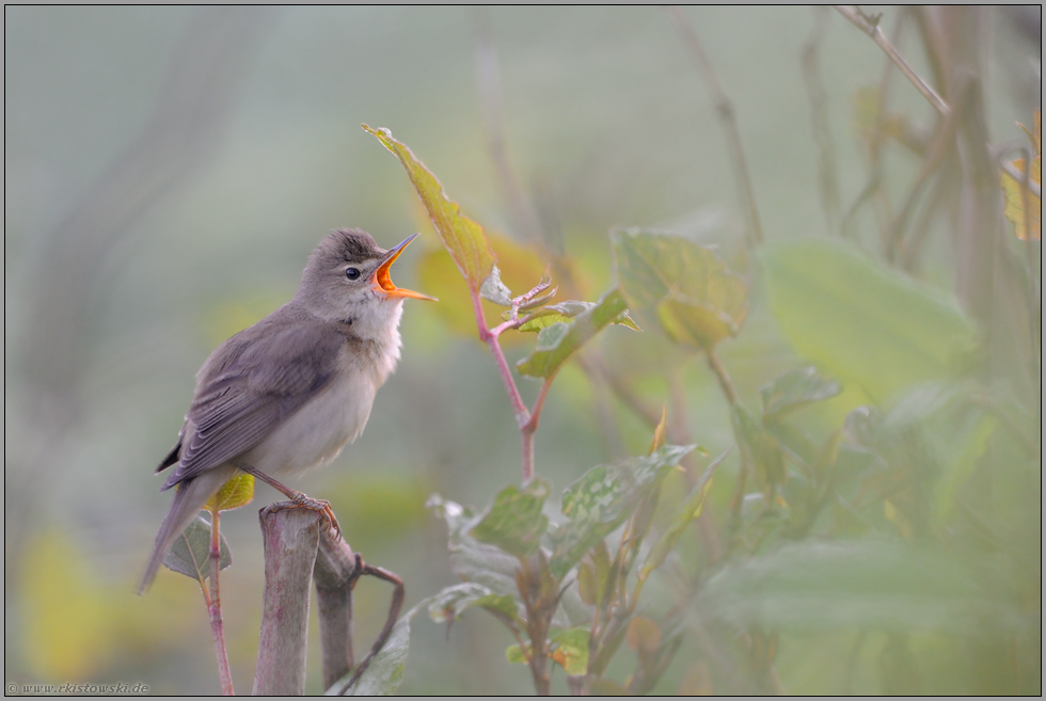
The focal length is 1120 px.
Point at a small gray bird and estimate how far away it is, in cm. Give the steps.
Location: (289, 383)
Edge pixels: (139, 591), (411, 236)
Apparent size = √((411 - 139)² + (591 - 236)²) = 447 px
True size ≈ 12.0 cm
Depth = focal length · true size / apparent size = 1120 · 12.0 / 447 = 30.1 cm
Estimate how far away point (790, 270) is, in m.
0.16
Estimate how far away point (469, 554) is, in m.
0.17
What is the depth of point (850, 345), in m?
0.15
